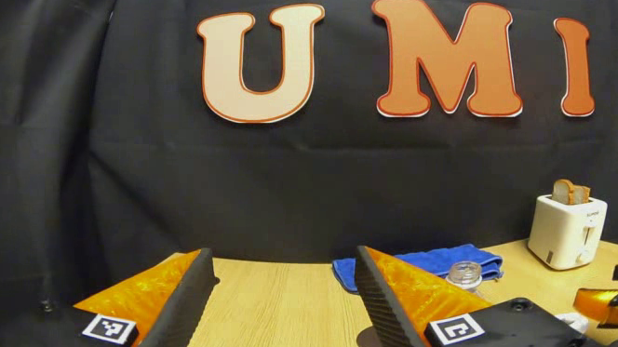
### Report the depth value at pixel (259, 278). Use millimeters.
637 mm.

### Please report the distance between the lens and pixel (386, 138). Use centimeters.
66.6 cm.

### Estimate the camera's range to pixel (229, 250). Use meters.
0.741 m.

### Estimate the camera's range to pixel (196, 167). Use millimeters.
701 mm.

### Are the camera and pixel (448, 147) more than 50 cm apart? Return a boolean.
True

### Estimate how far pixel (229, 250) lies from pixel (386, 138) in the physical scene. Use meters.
0.507 m.

